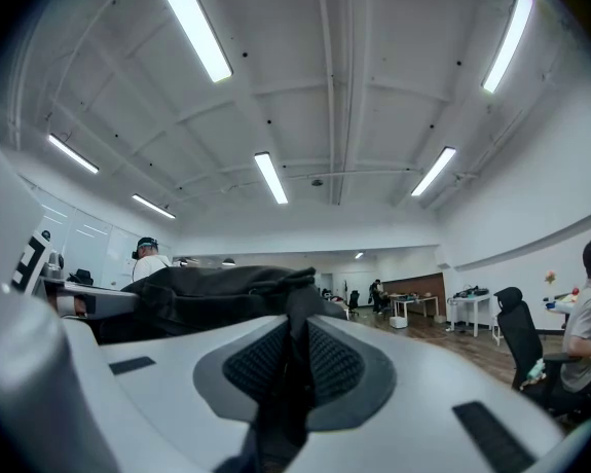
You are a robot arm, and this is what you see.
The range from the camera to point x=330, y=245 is three hundred eighty-five centimetres.
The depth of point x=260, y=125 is two hundred twenty-four centimetres.
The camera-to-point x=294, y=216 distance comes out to four hundred twenty-seven centimetres.
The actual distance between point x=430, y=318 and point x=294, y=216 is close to five hundred seventy-one centimetres.
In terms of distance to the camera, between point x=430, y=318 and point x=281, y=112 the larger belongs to point x=430, y=318.
